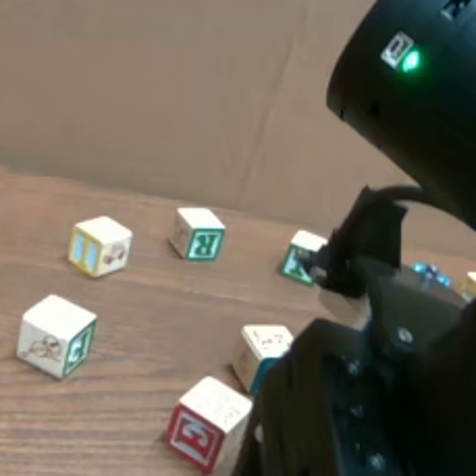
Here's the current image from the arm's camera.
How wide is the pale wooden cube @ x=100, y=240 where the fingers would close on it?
I'd put it at 42 millimeters.
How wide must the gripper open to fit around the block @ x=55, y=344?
Probably around 39 millimeters.
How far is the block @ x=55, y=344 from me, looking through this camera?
I'd estimate 361 millimeters.
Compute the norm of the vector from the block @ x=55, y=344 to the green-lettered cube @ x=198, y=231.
About 189 millimeters, straight-line.
